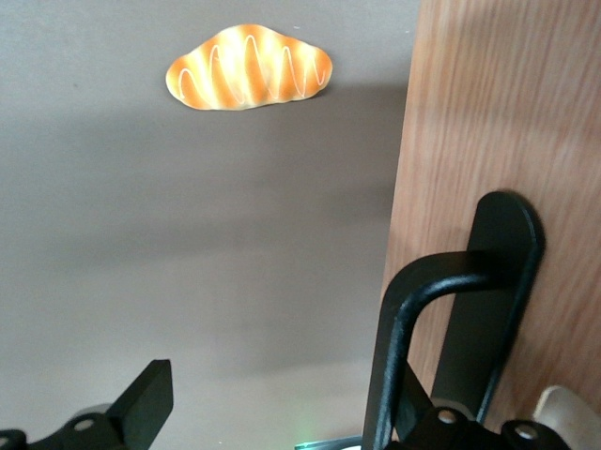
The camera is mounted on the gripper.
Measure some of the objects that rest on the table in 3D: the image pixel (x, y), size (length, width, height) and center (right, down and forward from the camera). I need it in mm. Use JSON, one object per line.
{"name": "orange croissant bread", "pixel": [242, 67], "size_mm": [130, 59, 37], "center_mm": [-41, -129, 299]}

